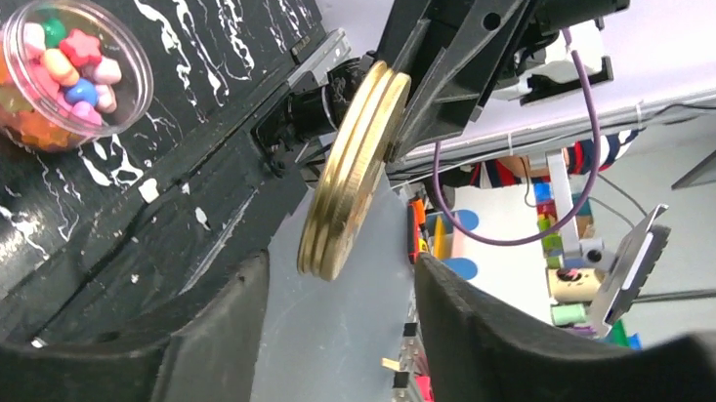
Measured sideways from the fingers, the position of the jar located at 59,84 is 177 millimetres left.
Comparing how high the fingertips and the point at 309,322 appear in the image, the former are higher.
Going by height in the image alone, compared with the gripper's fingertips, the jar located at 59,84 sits higher.
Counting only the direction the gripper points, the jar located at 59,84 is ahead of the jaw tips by 143 millimetres.
